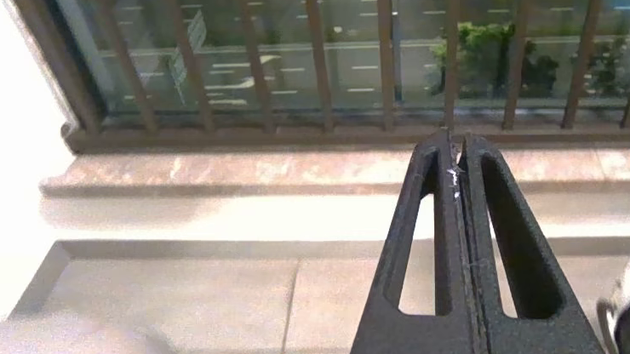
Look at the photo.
> how much deeper in the frame is point x=564, y=52 than the basket at x=621, y=304
0.18 m
> Check whether the distance from the camera to point x=66, y=196 exceeds 1 m.
Yes
> Where along the depth axis is point x=283, y=165, counting from the camera?
1.24 m
